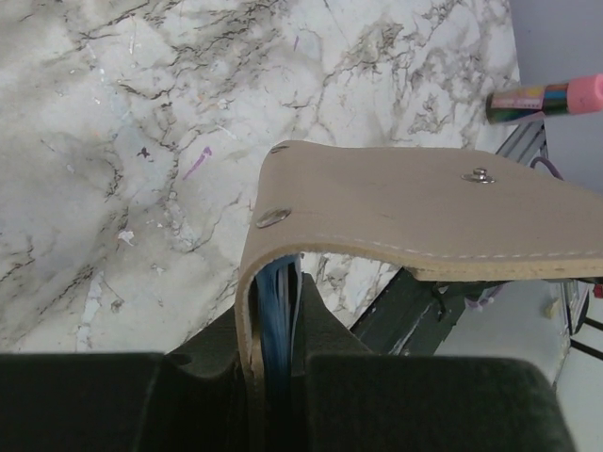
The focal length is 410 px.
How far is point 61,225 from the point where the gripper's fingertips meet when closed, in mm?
123

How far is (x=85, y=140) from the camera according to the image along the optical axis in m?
0.204

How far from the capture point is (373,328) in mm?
380

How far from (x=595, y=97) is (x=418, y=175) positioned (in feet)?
1.557

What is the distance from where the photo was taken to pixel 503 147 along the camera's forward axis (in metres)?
0.586

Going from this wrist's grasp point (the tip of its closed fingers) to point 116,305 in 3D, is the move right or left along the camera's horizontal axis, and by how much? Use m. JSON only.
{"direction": "left", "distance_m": 0.093}

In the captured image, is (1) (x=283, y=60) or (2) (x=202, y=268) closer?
(2) (x=202, y=268)

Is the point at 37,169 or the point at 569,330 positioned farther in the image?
the point at 569,330

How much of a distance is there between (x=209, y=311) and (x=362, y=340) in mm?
167

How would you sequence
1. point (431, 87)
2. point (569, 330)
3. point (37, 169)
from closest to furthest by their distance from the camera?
point (37, 169)
point (431, 87)
point (569, 330)

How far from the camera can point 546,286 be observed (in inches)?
30.31

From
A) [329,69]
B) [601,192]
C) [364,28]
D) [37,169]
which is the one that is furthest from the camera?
[601,192]

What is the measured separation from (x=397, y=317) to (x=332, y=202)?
0.350 meters

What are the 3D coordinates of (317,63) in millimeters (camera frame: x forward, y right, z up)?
(315, 13, 125)

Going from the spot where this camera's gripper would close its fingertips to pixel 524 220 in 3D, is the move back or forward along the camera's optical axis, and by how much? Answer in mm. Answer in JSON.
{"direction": "back", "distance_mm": 71}

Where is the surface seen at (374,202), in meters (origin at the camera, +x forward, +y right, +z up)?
(0.087, 0.015, 0.005)

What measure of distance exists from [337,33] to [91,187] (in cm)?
22.8

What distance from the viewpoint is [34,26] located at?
0.611 ft

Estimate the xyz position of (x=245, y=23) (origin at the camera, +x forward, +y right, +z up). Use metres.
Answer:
(0.267, -0.037, 0.133)

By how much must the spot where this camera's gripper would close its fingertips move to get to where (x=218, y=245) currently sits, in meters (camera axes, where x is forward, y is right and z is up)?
(0.112, -0.047, 0.008)

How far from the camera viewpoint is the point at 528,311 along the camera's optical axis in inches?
27.56

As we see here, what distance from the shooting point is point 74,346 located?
0.206 m

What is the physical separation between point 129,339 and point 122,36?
162 millimetres

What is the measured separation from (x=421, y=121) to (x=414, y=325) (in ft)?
0.709

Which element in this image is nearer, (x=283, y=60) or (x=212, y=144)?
(x=212, y=144)

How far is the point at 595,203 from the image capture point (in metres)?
0.090

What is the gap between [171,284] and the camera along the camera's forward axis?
0.240 m
